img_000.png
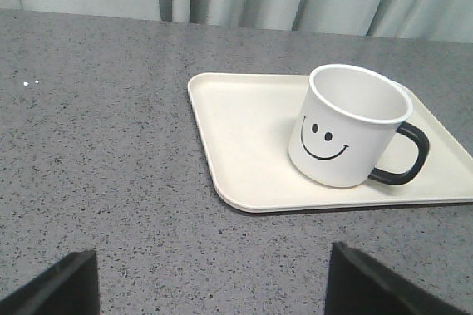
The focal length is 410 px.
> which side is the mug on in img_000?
right
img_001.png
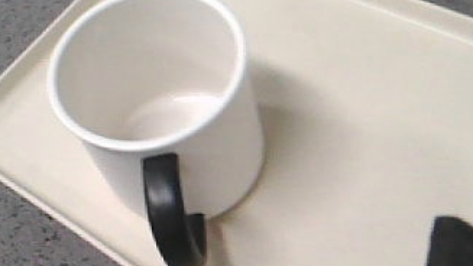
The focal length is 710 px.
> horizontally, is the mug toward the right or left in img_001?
left
